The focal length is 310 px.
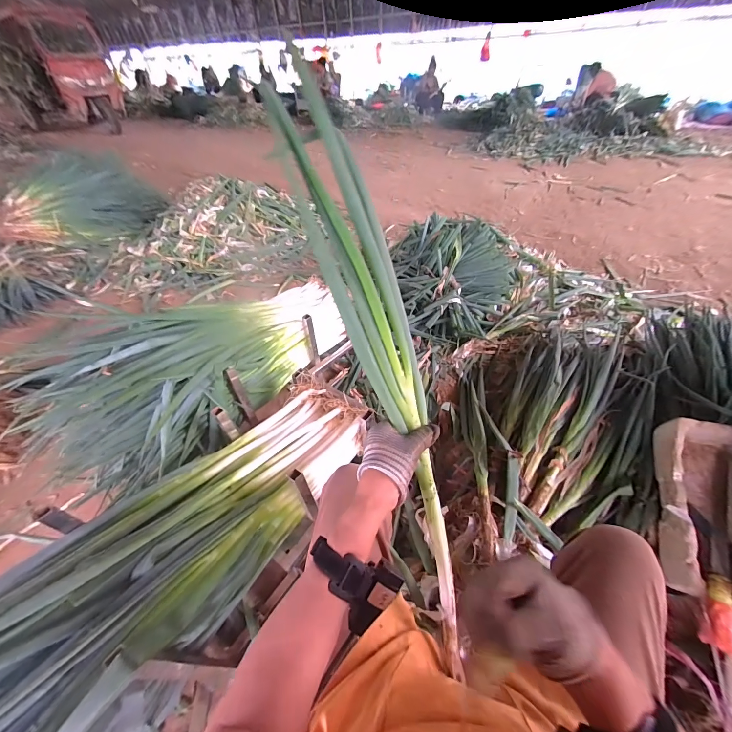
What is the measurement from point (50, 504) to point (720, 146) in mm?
3190

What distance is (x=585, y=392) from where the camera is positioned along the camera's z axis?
883 mm

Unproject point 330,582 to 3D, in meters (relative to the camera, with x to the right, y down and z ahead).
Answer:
(-0.034, 0.208, 0.302)

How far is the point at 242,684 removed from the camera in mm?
256

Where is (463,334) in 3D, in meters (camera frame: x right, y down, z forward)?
(0.415, -0.132, 1.336)

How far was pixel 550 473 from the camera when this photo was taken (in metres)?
0.799

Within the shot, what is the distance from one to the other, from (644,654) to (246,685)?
44.3cm

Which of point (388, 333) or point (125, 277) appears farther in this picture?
point (125, 277)

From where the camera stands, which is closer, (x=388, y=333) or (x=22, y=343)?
(x=388, y=333)

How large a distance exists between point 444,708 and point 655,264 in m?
1.635

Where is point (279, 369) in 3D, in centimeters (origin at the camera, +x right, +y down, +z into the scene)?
(-28.7, 1.1, 104.3)

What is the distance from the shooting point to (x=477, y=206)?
2.009m

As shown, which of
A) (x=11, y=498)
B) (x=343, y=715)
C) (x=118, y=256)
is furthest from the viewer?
(x=118, y=256)

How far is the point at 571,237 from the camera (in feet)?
5.159

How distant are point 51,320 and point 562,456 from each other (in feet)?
7.762

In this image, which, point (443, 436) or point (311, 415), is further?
point (443, 436)

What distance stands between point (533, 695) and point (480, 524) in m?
0.370

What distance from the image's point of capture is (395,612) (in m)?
0.441

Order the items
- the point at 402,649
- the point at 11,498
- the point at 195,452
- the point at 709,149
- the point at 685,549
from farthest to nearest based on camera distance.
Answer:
the point at 709,149 > the point at 11,498 > the point at 195,452 > the point at 685,549 > the point at 402,649

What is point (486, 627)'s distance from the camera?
250 millimetres

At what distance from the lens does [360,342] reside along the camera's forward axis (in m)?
0.393

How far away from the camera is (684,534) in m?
0.604

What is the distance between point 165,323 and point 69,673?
70.4 centimetres
